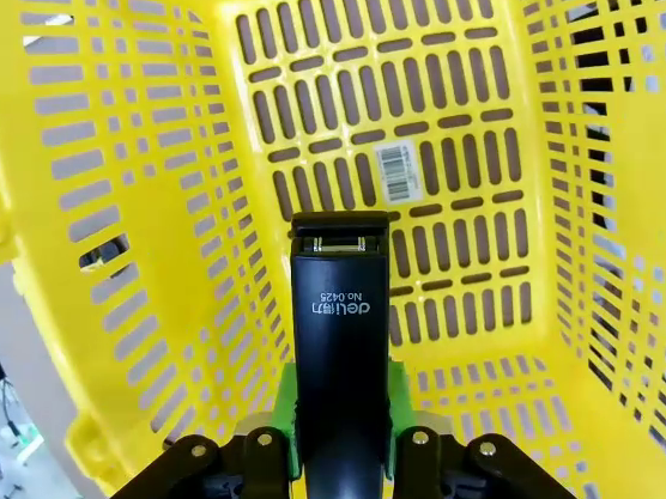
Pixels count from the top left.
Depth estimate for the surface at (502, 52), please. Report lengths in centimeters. about 20.2cm
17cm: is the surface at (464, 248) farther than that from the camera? yes
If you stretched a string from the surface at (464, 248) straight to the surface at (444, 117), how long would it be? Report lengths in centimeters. about 7.4cm
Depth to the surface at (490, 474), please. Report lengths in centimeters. about 10.0cm
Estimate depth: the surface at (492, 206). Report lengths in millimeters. about 230mm
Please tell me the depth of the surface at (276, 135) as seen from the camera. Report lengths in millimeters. about 238mm
